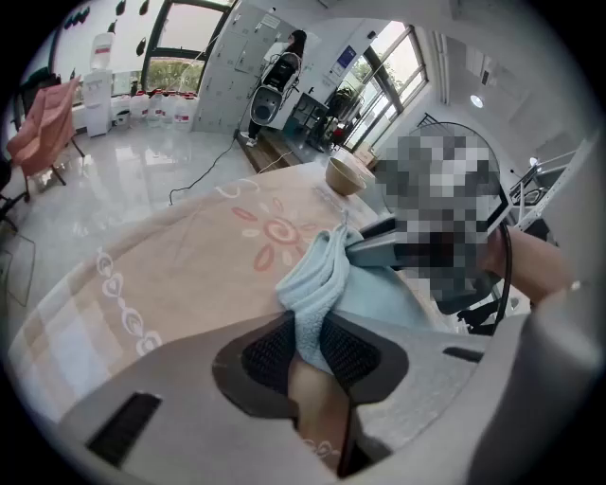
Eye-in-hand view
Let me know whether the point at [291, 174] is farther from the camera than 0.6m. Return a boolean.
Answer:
False
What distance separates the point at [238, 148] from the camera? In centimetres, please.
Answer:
171.5cm.
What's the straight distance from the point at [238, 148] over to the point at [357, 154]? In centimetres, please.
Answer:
454.8cm.
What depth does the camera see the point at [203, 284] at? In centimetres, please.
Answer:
9.5cm.
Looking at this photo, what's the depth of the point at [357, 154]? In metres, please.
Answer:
4.675m.
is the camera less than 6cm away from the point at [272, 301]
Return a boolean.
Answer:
False
